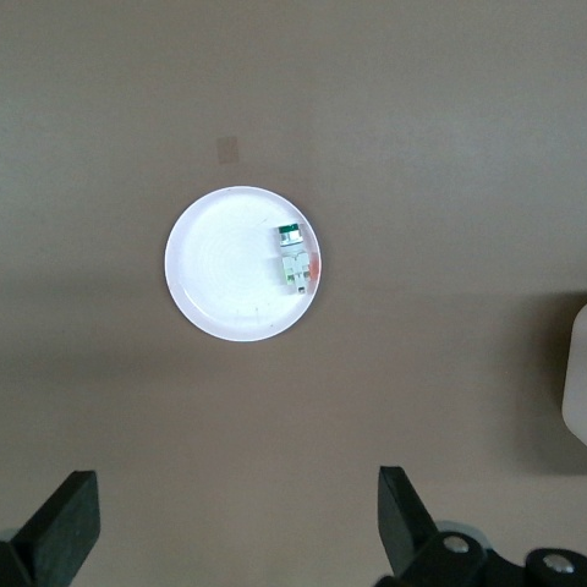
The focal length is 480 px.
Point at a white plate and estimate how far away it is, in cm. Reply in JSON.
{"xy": [228, 286], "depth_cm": 58.1}
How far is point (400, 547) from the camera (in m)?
0.123
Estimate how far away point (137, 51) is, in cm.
53.1
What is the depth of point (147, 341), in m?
0.594
